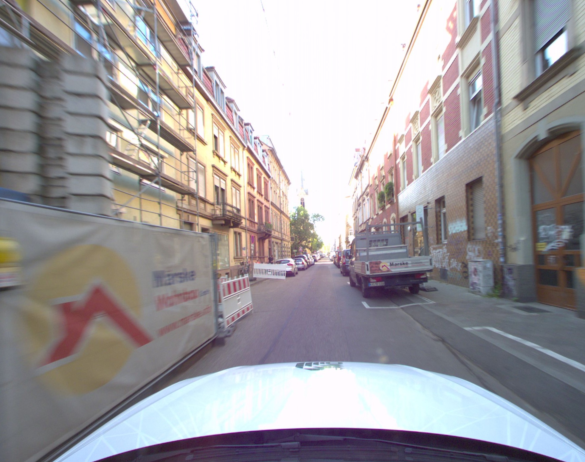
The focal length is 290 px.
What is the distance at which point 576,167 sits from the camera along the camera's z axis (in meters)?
5.75

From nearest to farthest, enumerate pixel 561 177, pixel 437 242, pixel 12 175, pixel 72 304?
pixel 72 304 < pixel 12 175 < pixel 561 177 < pixel 437 242

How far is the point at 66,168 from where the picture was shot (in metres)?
4.61

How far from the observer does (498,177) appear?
25.6ft

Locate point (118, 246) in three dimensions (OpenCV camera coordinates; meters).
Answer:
(-1.73, 0.17, 3.03)

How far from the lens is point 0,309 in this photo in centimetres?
192

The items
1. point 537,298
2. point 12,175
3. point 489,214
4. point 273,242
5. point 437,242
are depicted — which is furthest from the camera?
point 273,242

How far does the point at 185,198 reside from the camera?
15165 mm

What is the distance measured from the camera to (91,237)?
2719 mm

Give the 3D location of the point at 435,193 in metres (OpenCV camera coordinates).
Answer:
(6.52, -1.68, 12.84)

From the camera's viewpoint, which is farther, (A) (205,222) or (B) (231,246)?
(B) (231,246)

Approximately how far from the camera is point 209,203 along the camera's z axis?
59.1ft

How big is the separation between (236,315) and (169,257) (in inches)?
125

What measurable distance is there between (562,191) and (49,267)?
10254mm

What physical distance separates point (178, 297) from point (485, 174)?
361 inches

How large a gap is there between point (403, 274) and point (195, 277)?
7.27 metres

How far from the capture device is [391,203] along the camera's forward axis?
2165cm

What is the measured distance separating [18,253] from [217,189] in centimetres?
1836

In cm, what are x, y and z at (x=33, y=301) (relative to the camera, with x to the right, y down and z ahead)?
(-181, 50, 215)

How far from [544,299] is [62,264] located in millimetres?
9107

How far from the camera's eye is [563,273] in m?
5.94

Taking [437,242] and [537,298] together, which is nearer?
[537,298]

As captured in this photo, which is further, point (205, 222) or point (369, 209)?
point (369, 209)
